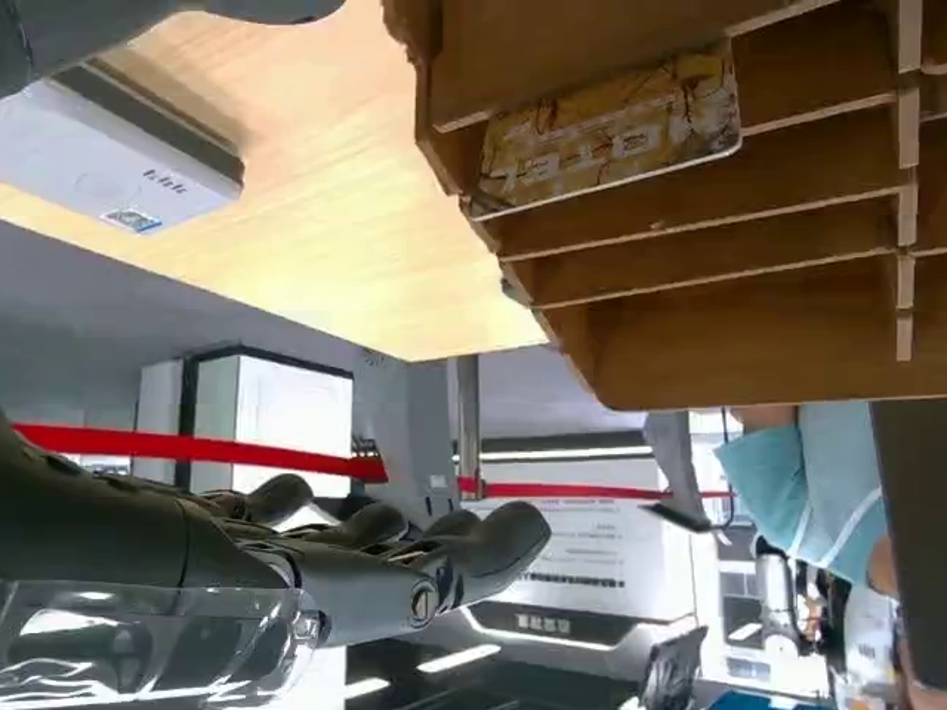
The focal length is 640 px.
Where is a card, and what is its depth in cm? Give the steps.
Location: (613, 133)
Edges: (482, 164), (736, 96)
Size in pixels = sqrt((736 - 482)**2 + (164 - 96)**2) = 263 px
Actual size ~ 5.3 cm
Distance = focal length * actual size / size in pixels = 640 * 5.3 / 263 = 12.9 cm
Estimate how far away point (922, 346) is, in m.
0.197
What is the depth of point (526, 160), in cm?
14.3
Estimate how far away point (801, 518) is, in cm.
76.5
